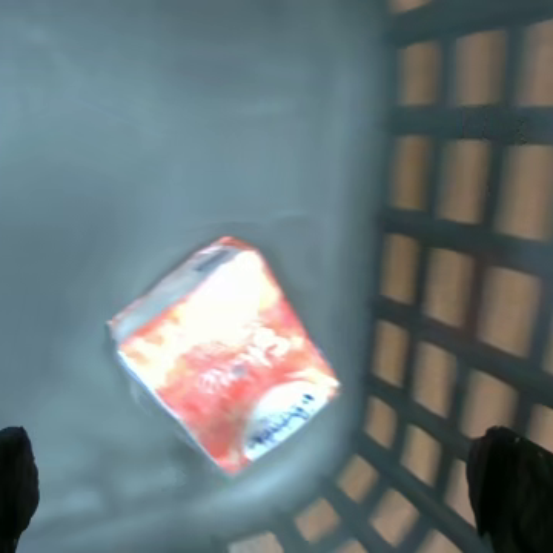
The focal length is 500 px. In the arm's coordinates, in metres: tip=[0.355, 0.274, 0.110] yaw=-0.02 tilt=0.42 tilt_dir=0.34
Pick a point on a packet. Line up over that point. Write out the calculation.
Packet: at (217, 351)
Going straight down, the gripper lands at: (175, 324)
Offset right in the image ≈ 0.012 m
Offset up in the image ≈ -0.011 m
Image right, in the arm's axes = (cos(yaw), sin(yaw)) = (cos(-0.02), sin(-0.02)) = (1.000, -0.020)
Image up, in the arm's axes = (-sin(yaw), cos(yaw)) = (0.020, 1.000)
Move = offset right × image right + offset up × image up = 0.012 × (1.000, -0.020) + (-0.011) × (0.020, 1.000) = (0.012, -0.011) m
New position = tip + move = (0.355, 0.274) + (0.012, -0.011) = (0.367, 0.263) m
Length of the move = √(0.012² + (-0.011)²) = 0.016 m
Lined up to begin with (within 0.02 m)? 0.016 < 0.02, so yes
